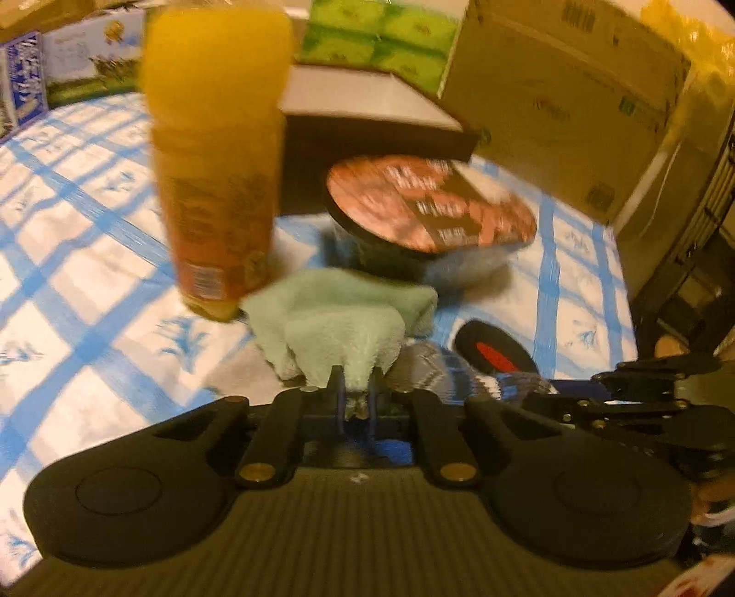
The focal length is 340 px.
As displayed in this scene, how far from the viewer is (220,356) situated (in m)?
0.240

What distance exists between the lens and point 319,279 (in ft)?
0.867

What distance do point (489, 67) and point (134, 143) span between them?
0.594m

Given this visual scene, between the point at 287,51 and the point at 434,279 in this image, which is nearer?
the point at 287,51

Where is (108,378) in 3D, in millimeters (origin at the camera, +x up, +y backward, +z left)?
(-65, -199, 185)

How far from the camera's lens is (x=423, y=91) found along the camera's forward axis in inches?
17.24

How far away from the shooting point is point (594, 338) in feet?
1.106

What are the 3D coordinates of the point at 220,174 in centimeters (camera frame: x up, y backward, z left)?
(6.3, -16.9, 7.5)

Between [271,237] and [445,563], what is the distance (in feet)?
0.771

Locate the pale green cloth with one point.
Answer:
(340, 312)

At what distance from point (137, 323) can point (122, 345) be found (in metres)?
0.023

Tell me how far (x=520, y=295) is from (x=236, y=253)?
0.300 m

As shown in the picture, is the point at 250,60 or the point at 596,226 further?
the point at 596,226

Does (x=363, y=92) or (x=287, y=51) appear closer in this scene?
(x=287, y=51)

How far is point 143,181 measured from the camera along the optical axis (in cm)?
35.2

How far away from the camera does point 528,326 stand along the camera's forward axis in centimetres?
32.9

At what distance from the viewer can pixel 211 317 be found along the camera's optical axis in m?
0.260

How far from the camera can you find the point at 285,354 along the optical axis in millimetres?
216
